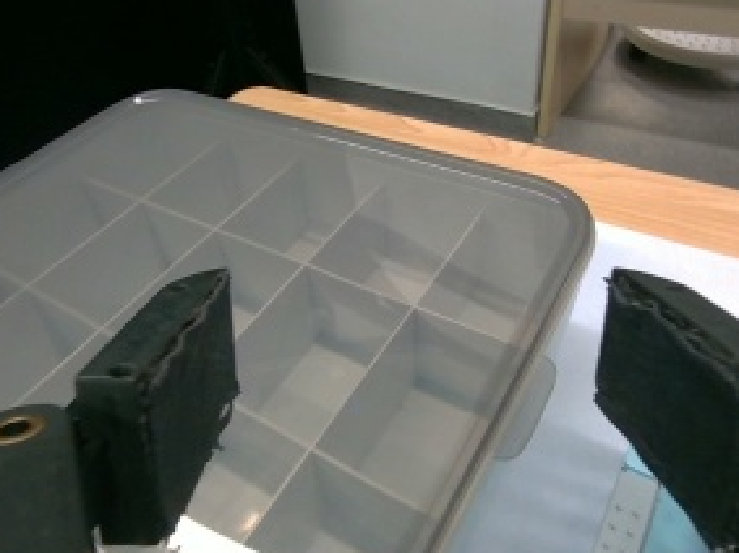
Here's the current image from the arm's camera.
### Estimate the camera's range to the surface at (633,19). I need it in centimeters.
121.9 centimeters

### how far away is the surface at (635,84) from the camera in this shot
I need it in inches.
64.0 inches

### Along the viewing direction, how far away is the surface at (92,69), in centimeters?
108.0 centimeters

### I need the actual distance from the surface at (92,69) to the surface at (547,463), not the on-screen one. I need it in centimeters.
113.5 centimeters

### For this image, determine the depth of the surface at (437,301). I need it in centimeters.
27.0 centimeters

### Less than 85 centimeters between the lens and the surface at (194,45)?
No

